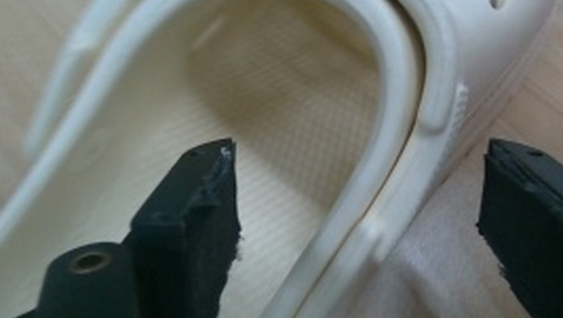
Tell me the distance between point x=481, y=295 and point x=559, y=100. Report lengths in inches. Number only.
3.3

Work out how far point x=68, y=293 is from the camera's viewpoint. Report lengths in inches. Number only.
2.5

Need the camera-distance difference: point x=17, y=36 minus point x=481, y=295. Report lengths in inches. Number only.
2.6

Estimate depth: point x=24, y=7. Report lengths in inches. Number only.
8.7

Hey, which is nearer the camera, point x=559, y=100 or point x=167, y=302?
point x=167, y=302

